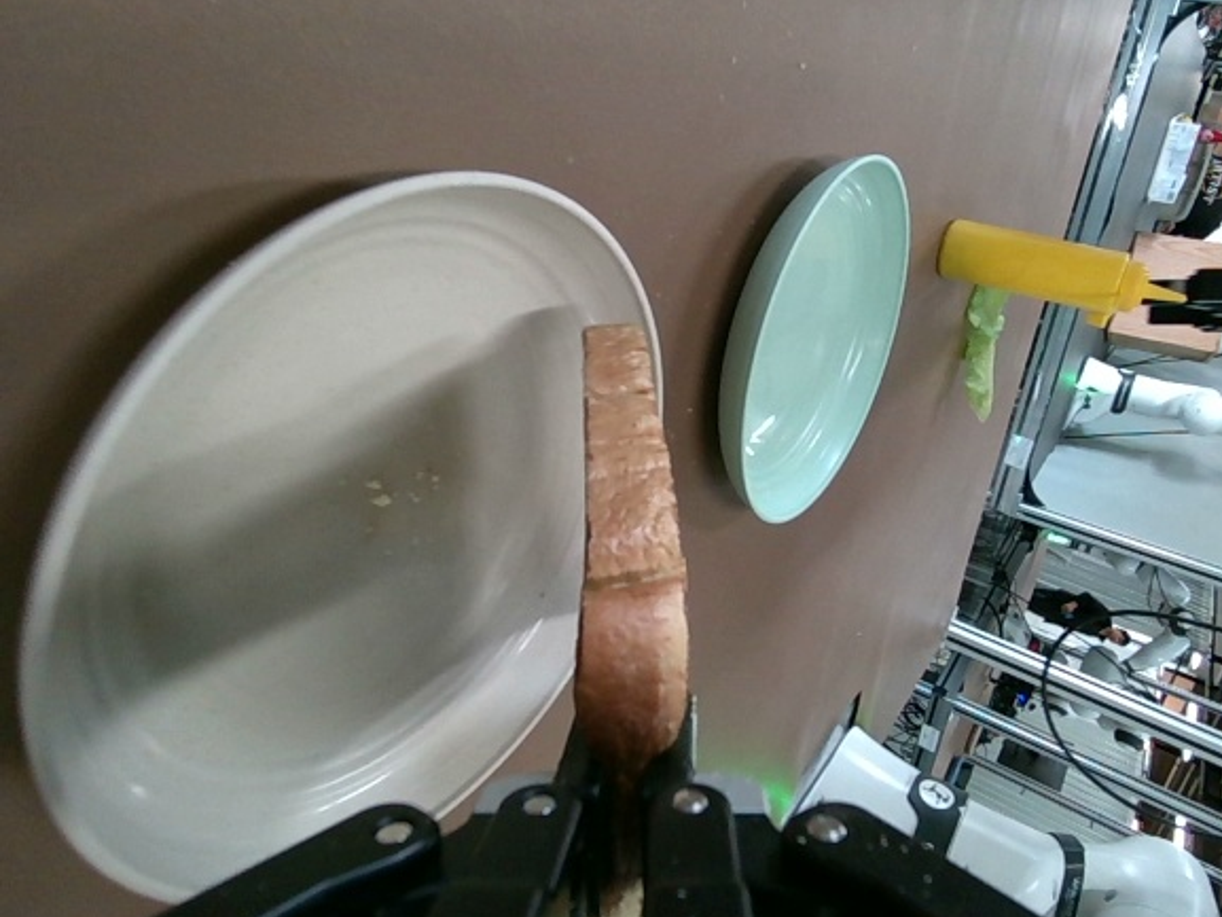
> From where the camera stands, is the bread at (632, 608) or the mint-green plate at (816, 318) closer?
The bread.
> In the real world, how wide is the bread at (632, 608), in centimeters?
1.7 cm.
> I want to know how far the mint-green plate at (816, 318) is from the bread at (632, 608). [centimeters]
34.0 cm.
